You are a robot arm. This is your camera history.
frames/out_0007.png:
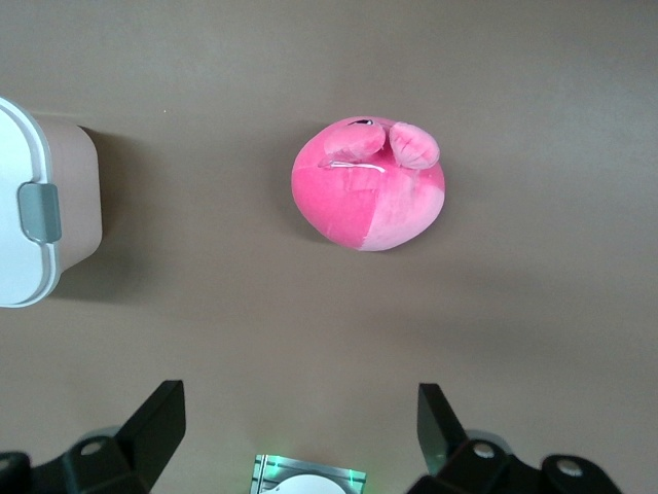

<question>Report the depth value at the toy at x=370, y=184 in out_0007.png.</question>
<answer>~43.5 centimeters.</answer>
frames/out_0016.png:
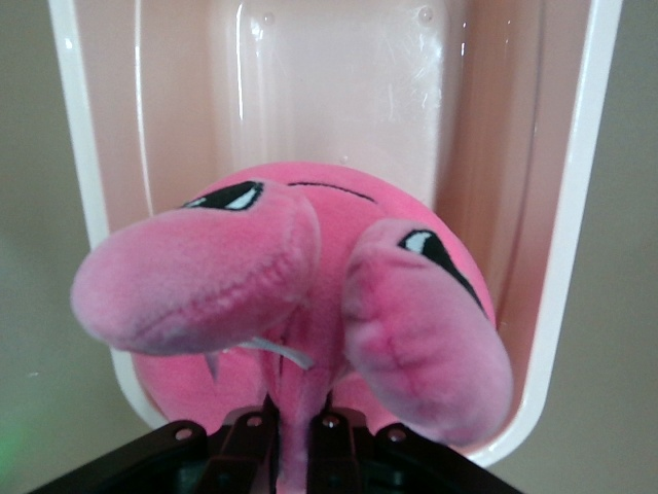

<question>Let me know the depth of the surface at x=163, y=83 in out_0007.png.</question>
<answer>~53.3 centimeters.</answer>
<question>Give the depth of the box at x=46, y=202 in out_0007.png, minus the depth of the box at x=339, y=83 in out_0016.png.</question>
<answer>13.8 centimeters.</answer>
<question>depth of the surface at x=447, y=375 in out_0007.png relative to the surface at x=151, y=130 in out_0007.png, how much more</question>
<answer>~8.4 centimeters.</answer>
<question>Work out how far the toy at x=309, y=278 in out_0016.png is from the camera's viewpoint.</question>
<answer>~12.6 centimeters.</answer>
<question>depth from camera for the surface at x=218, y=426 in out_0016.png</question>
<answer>~15.7 centimeters.</answer>
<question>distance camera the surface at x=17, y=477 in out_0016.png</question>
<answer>~46.6 centimeters.</answer>
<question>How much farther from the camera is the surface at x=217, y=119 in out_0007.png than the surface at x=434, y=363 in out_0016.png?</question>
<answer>43.4 centimeters.</answer>
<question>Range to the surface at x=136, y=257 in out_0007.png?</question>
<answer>~60.0 centimeters.</answer>
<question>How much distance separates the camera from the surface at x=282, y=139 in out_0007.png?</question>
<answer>~54.7 centimeters.</answer>
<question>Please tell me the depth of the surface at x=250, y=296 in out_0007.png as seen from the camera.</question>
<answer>~61.0 centimeters.</answer>
